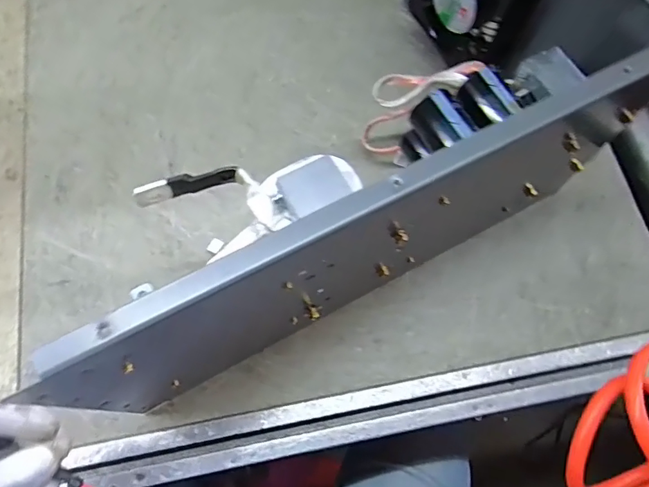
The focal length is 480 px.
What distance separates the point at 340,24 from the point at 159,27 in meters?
0.206

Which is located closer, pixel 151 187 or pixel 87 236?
pixel 151 187

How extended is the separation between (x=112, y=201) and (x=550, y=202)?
0.437 m

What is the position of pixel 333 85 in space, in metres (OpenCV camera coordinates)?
(0.011, -0.172, 0.530)

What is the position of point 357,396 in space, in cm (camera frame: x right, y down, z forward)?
(2.9, 13.3, 41.3)

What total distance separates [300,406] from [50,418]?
0.641 feet

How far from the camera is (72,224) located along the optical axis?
0.465 m

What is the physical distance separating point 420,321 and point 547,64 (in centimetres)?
23.6

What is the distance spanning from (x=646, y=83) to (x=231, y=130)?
366 millimetres

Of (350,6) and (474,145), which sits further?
(350,6)

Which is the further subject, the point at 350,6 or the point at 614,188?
the point at 350,6

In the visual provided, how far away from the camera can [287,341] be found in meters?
0.426

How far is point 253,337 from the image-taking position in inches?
16.15

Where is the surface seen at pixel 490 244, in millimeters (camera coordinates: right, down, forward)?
(161, 2, 462)

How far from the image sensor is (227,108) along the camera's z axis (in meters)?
0.517

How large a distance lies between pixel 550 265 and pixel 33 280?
1.589 feet

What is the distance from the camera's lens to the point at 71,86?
1.719ft

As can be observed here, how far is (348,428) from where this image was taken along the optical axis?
403mm

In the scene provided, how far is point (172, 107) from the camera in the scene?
51.9cm

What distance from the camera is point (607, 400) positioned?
26.2 centimetres

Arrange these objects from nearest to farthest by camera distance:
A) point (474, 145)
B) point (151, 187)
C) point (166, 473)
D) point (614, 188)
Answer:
1. point (474, 145)
2. point (151, 187)
3. point (166, 473)
4. point (614, 188)

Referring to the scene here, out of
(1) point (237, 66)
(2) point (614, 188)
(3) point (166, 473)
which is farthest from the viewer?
(1) point (237, 66)

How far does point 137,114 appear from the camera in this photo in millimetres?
514
